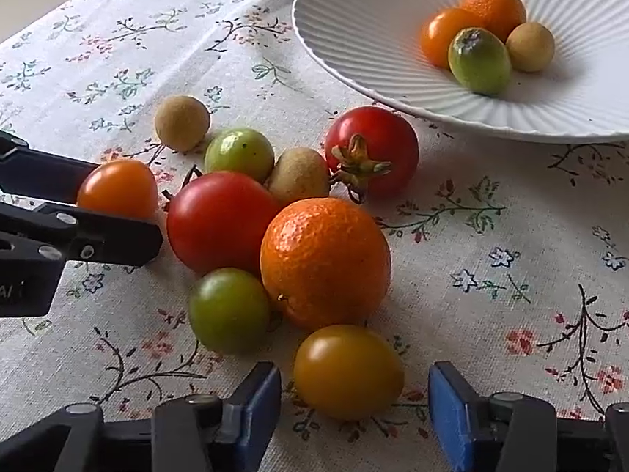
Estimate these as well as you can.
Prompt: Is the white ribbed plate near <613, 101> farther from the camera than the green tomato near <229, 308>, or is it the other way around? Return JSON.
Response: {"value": "white ribbed plate"}

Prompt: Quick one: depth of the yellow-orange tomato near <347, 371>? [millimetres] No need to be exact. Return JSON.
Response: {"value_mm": 148}

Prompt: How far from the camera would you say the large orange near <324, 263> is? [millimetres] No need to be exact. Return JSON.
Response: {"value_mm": 156}

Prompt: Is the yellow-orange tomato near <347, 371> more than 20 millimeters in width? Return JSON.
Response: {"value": true}

